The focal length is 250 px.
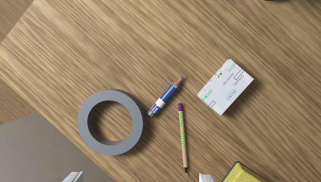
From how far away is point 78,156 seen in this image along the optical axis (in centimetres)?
90.6

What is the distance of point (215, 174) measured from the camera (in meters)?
0.440

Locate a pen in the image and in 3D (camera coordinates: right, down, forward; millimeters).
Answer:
(183,136), at (38, 77, 428)

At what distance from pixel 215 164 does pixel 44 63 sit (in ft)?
1.123

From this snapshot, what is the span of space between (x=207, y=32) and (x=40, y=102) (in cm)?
30.9

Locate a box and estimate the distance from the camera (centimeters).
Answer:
(225, 87), 39.4 centimeters

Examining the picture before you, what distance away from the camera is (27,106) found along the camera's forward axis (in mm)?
1383

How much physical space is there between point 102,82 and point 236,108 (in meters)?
0.230

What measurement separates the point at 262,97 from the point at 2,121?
1444mm

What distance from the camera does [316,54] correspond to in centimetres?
40.4

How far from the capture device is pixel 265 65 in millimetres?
411

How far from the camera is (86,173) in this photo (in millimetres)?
864

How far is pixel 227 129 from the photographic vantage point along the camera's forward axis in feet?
1.406

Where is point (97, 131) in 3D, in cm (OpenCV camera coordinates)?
(-11.1, 7.1, 44.6)

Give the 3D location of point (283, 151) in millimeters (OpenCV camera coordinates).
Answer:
(205, 101, 426)

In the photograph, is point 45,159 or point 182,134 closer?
point 182,134

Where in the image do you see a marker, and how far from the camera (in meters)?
(164, 97), 0.416 meters

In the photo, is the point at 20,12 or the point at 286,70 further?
the point at 20,12

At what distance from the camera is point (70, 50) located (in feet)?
1.416
